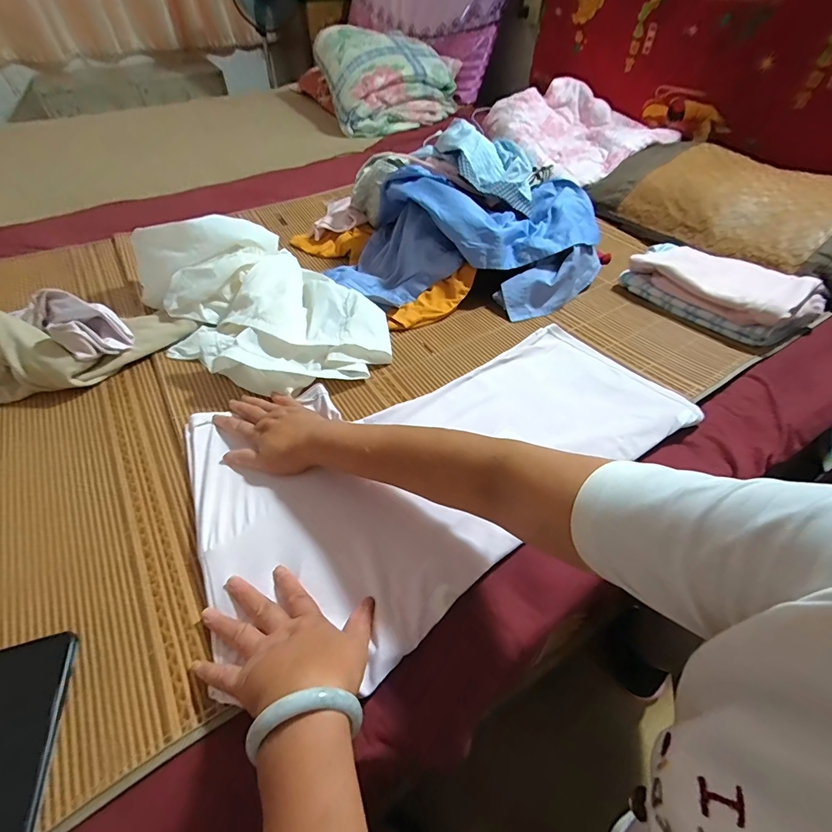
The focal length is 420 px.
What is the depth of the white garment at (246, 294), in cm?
66.9
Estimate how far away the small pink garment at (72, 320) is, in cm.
61.0
